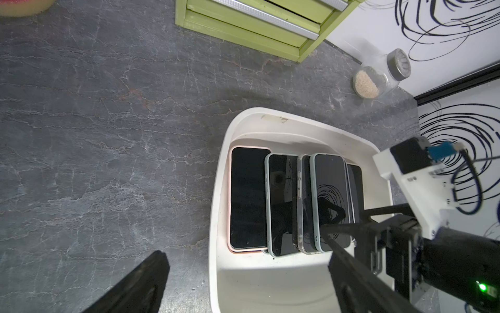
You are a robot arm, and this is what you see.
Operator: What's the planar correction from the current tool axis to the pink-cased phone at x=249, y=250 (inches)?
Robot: right by 0.1 inches, down by 5.7 inches
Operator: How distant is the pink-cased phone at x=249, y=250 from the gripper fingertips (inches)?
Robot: around 7.2 inches
